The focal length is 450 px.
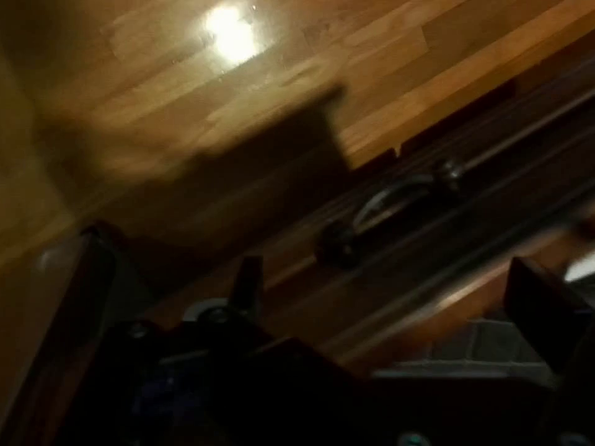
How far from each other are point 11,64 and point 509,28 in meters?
0.916

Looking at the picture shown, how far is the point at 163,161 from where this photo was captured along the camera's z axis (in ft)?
2.708

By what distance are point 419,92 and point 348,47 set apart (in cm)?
17.7

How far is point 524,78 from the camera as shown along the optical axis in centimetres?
96.9

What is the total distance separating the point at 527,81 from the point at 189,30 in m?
0.703

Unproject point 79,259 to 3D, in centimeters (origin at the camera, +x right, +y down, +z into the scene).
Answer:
(-30.9, 5.2, 64.4)

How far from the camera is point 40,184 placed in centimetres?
78.3

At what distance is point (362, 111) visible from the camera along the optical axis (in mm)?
898

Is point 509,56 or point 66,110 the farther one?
point 509,56

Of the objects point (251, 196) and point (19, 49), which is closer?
point (19, 49)

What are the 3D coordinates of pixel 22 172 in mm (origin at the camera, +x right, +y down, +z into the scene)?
(-467, -86, 770)

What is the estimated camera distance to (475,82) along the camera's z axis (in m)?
0.945

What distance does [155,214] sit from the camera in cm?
85.1

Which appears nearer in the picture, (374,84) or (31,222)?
(31,222)

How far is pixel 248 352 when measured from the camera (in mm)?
97

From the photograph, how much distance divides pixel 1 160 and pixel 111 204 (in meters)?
0.183

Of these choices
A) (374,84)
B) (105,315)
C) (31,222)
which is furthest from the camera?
(374,84)

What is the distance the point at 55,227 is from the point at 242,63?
1.455 feet

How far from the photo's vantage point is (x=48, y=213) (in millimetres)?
802

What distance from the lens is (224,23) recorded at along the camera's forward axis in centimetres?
78.0

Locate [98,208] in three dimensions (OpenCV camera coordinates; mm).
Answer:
(-359, -26, 821)

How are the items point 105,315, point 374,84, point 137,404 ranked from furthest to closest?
point 374,84
point 105,315
point 137,404

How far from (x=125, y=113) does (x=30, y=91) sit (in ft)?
0.480
